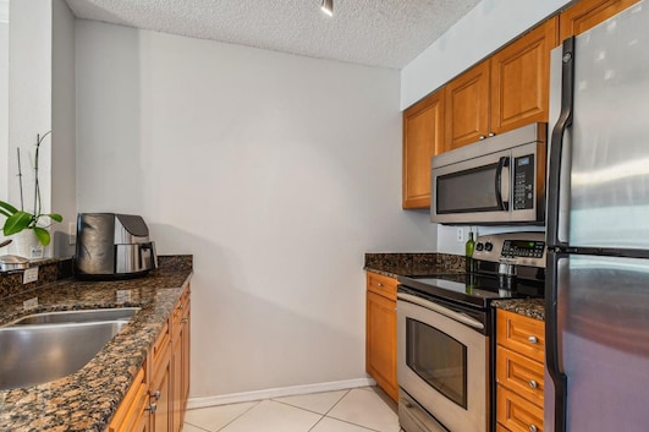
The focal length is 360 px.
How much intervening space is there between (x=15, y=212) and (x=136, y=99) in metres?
1.00

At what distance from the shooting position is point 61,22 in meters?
2.04

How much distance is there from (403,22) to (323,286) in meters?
1.81

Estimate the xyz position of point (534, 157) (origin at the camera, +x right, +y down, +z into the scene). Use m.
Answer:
(0.93, -0.26, 1.58)

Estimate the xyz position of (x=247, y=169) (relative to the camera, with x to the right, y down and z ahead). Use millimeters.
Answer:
(-531, -316, 2490)

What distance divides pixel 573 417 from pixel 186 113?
2.49 meters

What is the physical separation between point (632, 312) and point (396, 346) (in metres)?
1.50

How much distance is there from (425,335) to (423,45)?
193 cm

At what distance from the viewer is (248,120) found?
2507mm

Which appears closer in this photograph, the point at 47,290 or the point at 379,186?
the point at 47,290

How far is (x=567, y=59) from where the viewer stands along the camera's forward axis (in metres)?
1.09

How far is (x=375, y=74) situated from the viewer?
281 cm

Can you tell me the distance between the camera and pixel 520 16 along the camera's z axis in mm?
1772

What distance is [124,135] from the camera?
7.50 feet

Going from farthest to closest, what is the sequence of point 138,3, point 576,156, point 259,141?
point 259,141, point 138,3, point 576,156

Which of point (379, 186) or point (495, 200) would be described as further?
point (379, 186)

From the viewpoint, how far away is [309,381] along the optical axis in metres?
2.56

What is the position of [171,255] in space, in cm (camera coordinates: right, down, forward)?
(-100, 26, 233)

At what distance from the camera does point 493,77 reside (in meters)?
1.96

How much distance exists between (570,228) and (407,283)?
3.51 feet

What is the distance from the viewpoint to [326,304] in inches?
103

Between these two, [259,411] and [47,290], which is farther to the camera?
[259,411]

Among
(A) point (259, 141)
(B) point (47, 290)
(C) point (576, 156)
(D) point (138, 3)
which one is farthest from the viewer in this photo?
(A) point (259, 141)
